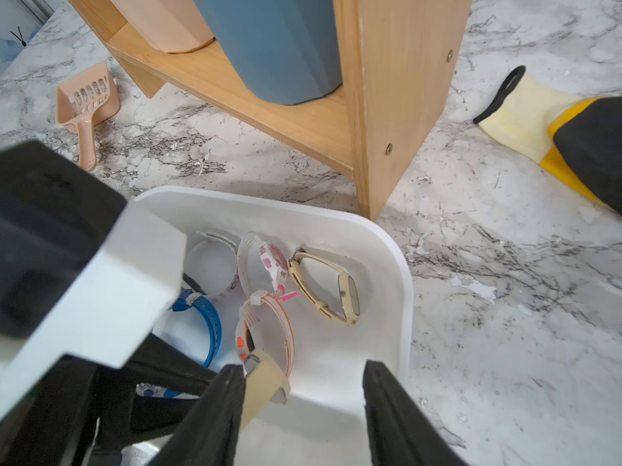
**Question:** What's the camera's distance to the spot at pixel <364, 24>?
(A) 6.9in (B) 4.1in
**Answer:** B

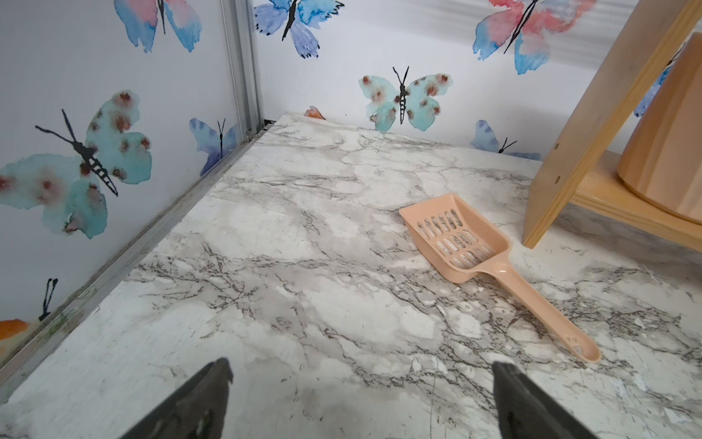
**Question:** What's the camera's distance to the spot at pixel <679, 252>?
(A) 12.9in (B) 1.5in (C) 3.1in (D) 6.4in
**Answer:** A

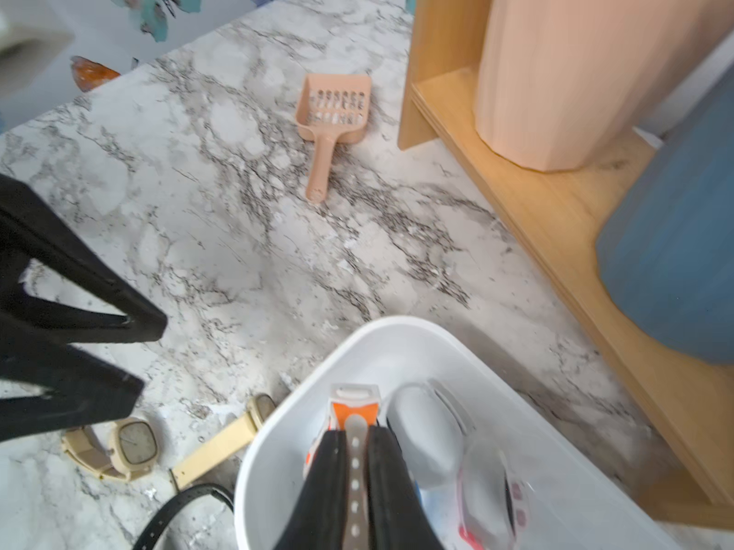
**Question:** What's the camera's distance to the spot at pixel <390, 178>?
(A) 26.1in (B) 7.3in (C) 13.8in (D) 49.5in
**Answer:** C

